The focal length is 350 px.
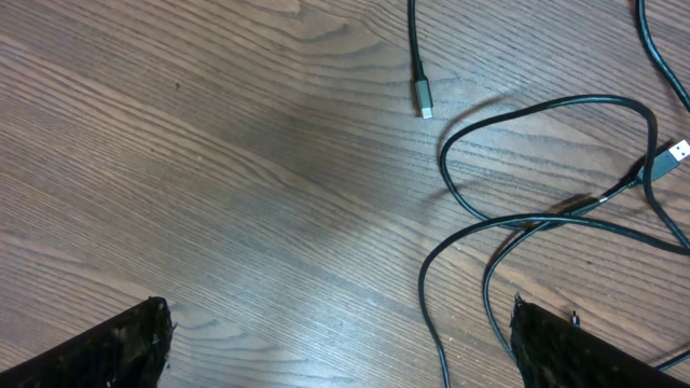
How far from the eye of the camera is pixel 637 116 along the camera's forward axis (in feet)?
0.873

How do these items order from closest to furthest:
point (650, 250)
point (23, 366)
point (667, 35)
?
1. point (23, 366)
2. point (667, 35)
3. point (650, 250)

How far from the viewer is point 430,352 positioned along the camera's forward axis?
0.321 metres

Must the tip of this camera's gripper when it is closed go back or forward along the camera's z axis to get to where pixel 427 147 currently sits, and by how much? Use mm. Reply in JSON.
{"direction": "forward", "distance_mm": 186}

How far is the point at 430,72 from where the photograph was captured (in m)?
0.269

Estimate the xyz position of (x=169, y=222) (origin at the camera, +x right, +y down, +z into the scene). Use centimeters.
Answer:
(-15.7, 2.5, 31.0)

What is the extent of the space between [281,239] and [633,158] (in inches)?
11.49

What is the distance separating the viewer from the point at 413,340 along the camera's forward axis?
31.9 centimetres

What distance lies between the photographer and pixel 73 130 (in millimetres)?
298

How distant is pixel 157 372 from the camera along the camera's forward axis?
0.090 metres

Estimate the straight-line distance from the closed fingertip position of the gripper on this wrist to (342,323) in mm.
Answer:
240

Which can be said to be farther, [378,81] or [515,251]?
[515,251]

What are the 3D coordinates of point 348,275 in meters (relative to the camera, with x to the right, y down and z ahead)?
(0.002, 0.071, 0.309)

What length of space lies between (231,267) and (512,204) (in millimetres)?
249

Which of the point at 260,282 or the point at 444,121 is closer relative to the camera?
the point at 444,121

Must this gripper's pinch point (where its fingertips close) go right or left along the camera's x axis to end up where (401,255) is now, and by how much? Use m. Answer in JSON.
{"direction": "right", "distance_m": 0.049}

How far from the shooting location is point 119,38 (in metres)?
0.279

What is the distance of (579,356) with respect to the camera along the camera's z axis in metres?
0.069

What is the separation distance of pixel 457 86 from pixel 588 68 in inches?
3.82

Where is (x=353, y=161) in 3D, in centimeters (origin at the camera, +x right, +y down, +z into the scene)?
(0.6, -2.8, 28.7)

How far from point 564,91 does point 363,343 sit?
10.63 inches

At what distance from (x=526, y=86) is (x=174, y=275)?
0.340m

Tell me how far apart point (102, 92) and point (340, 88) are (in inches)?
7.82

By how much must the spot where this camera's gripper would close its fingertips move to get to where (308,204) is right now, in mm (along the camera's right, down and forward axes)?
(-30, -26, 203)

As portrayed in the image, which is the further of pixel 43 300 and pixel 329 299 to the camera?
pixel 43 300

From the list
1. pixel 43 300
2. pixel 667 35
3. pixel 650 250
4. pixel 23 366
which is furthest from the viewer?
pixel 43 300

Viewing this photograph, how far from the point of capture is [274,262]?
0.312m
